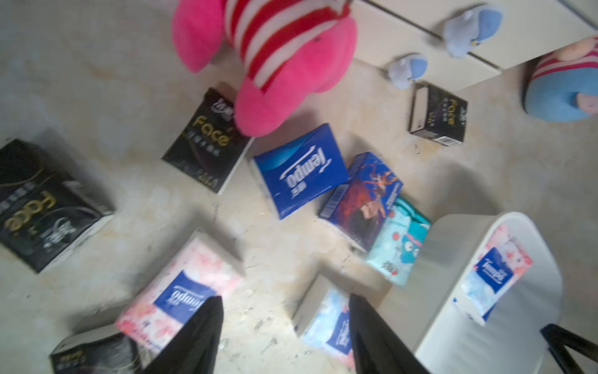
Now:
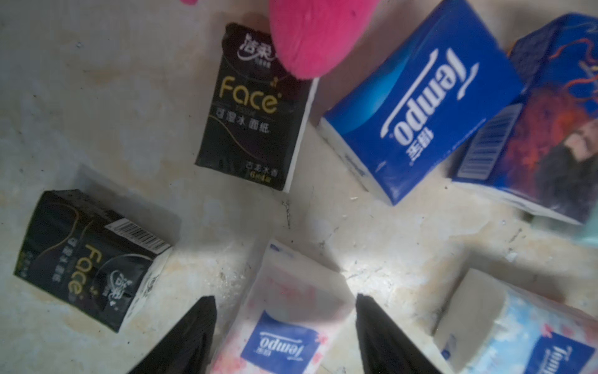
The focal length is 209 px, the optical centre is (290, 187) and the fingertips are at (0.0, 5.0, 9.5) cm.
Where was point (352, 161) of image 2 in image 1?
[264, 188]
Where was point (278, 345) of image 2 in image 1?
[185, 298]
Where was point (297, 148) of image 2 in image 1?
[233, 171]
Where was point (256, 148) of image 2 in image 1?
[207, 162]
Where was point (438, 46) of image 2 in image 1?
[315, 144]
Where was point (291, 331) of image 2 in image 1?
[197, 288]
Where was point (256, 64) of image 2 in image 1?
[221, 116]
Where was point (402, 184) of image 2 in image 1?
[287, 209]
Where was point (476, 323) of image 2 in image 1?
[314, 304]
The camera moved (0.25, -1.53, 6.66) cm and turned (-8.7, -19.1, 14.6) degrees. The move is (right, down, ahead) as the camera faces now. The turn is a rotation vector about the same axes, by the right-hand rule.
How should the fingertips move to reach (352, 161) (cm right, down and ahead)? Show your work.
In image 1: (264, 188)
Lens distortion: small
Without the rotation = (264, 188) rotated by (8.7, 19.1, -14.6) degrees = (331, 154)
Disparity in x = 331 - 352 = -21 px
Pixels from centre = 331 - 290 = 41 px
Depth = (focal length · move right - pixels from centre · move ahead) / disparity = (209 · 0.25 - 41 · 6.66) / (-21) = (52.25 - 273.06) / (-21) = -220.81 / (-21) = 10.5 cm
Right of the camera = (x - centre x) · depth / focal length = (352 - 290) · 10.5 / 209 = 3.1 cm
Down from the camera = (y - centre y) · depth / focal length = (161 - 187) · 10.5 / 209 = -1.3 cm
From the fingertips = (right, down, depth) - fingertips = (3.1, -1.3, 10.5) - (0.0, 5.0, 9.5) = (3.1, -6.3, 1.0) cm
Is that point where the fingertips would close? no
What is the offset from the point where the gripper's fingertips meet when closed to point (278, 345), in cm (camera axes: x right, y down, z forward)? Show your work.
In image 1: (185, 298)
Lens distortion: small
Without the rotation = (185, 298) rotated by (8.7, 19.1, -14.6) degrees = (288, 265)
Disparity in y = 265 - 345 = -80 px
Pixels from centre = 265 - 187 = 78 px
Depth = (focal length · move down - pixels from centre · move ahead) / disparity = (209 · (-1.53) - 78 · 6.66) / (-80) = (-319.77 - 519.48) / (-80) = -839.25 / (-80) = 10.5 cm
Right of the camera ≈ -0.6 cm
Down from the camera ≈ 7.4 cm
From the fingertips = (right, down, depth) - fingertips = (-0.6, 7.4, 10.5) - (0.0, 5.0, 9.5) = (-0.6, 2.4, 1.0) cm
Is that point where the fingertips would close? no
